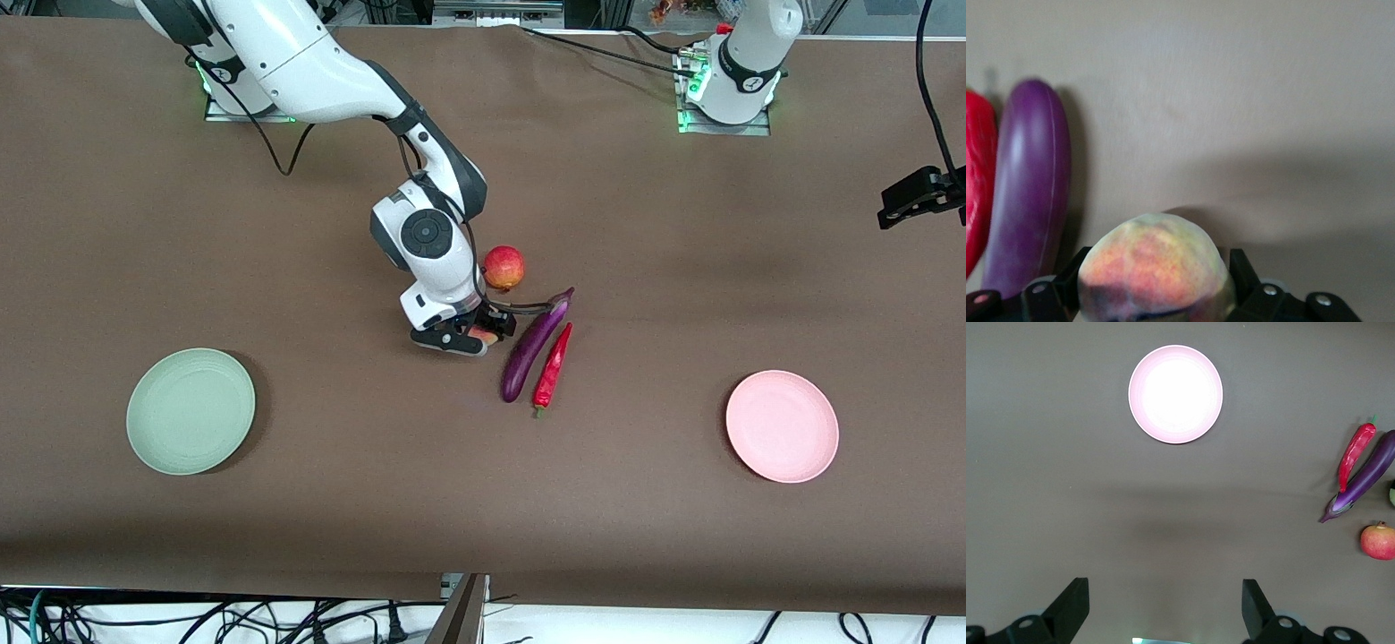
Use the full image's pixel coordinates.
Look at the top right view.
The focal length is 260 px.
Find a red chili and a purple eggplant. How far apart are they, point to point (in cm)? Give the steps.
Red chili: pixel (976, 188), depth ≈ 17.2 cm
Purple eggplant: pixel (1030, 194), depth ≈ 14.7 cm
Gap in the image plane ≈ 5.1 cm
Depth gap = 17.2 - 14.7 = 2.5 cm
Distance = √(gap in the image plane² + depth gap²) = √(5.1² + 2.5²) = 5.7 cm
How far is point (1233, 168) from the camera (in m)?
0.155
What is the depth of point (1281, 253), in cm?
15.4
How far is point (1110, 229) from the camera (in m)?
0.176
